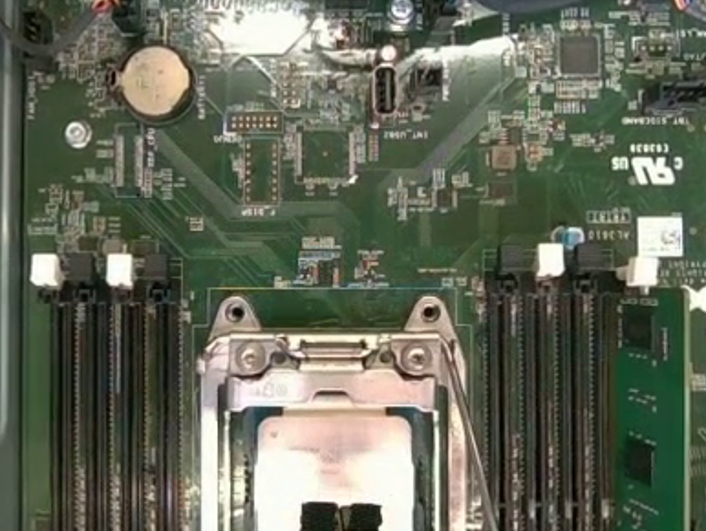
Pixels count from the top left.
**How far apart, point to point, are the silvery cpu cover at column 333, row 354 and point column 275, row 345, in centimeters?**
Roughly 1.7 cm in a straight line.

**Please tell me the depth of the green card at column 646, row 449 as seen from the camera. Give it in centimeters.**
About 19.1 cm.

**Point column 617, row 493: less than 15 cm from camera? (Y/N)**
N.

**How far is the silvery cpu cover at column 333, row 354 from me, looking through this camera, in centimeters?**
20.3 cm, roughly.

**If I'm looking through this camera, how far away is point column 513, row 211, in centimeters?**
I'd say 21.2 cm.

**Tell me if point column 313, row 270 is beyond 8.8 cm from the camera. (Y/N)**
Y.

